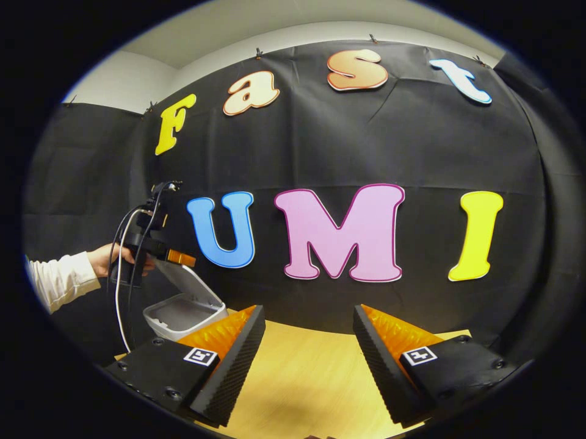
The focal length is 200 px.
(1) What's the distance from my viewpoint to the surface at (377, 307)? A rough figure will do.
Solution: approximately 20 in
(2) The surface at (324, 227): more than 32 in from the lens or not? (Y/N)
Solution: N
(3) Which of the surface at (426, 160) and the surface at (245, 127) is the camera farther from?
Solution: the surface at (245, 127)
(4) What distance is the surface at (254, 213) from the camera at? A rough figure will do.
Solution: approximately 24 in
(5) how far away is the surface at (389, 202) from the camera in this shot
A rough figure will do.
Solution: approximately 17 in
